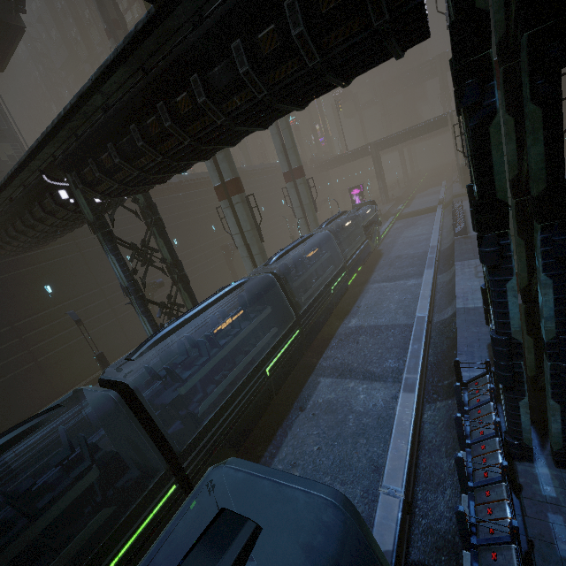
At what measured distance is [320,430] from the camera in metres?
11.5

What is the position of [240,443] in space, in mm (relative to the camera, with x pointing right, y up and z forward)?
(-1607, -6013, 10602)

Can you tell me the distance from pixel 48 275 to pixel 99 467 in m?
19.3

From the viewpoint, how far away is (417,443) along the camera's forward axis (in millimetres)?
9453

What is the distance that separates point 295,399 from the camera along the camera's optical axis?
44.9 ft

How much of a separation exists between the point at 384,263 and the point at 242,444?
71.9ft

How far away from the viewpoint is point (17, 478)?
9547 millimetres

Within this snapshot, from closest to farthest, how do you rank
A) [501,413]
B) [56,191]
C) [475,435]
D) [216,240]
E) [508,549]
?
[508,549], [475,435], [501,413], [56,191], [216,240]

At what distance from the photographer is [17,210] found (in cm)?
1352

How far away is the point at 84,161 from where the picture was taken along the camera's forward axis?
9.98 meters

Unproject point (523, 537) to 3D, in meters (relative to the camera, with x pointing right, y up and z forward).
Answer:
(4.97, -5.27, 5.86)

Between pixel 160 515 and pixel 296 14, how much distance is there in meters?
12.0

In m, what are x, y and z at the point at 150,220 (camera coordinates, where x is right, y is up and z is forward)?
(-6.35, 3.00, 13.60)

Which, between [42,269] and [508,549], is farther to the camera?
[42,269]

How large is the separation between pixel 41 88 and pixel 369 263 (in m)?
92.2

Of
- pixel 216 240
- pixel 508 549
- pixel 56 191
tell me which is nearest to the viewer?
pixel 508 549

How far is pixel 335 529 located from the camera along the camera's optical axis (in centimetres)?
330

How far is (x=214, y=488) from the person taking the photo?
10.5 metres

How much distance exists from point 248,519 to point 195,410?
9.26 metres

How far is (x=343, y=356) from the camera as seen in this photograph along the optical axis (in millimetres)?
15633

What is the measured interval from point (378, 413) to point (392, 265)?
58.5ft

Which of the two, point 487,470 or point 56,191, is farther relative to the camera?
point 56,191

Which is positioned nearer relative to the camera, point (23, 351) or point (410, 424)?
point (410, 424)
